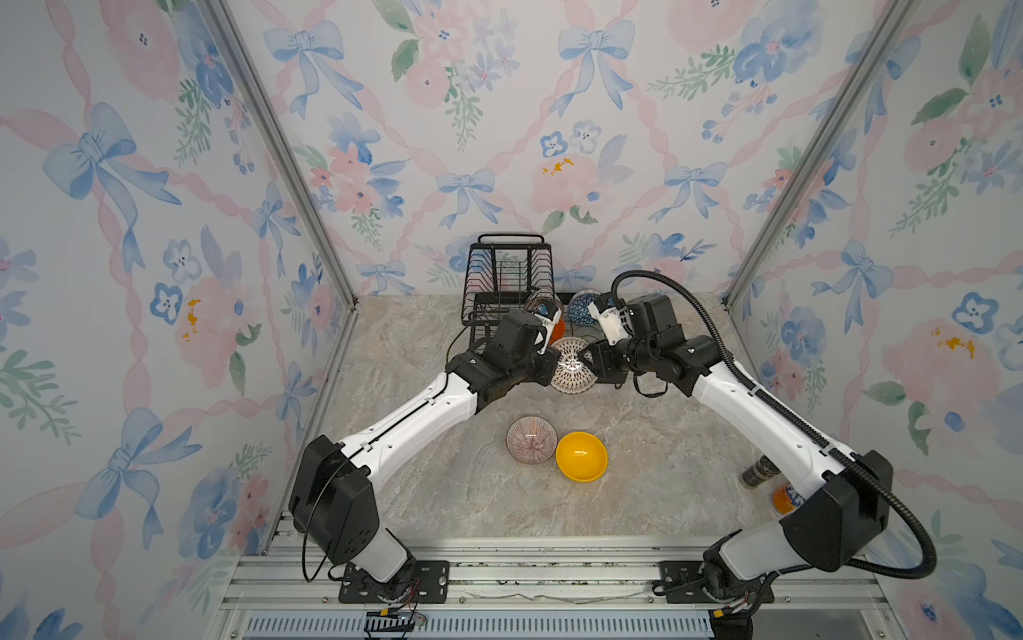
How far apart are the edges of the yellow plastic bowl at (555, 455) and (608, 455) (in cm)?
11.4
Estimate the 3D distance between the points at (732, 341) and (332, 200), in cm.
114.7
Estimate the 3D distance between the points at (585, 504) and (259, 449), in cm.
69.6
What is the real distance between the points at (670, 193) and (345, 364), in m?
0.967
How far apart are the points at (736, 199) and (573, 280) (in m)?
0.473
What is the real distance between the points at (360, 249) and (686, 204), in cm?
89.1
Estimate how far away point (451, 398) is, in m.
0.528
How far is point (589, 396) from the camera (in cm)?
102.2
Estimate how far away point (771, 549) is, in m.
0.546
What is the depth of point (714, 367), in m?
0.542
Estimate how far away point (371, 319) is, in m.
1.183
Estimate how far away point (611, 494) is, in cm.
86.1
